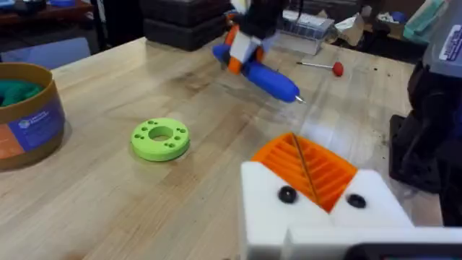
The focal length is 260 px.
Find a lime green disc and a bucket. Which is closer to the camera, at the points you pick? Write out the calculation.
Lime green disc: at (161, 134), depth ≈ 43.4 cm
Bucket: at (32, 119), depth ≈ 33.1 cm
Comparison: 33.1 < 43.4
Closer to the camera: bucket
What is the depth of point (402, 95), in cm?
64.2
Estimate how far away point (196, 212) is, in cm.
32.8
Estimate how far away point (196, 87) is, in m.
0.58
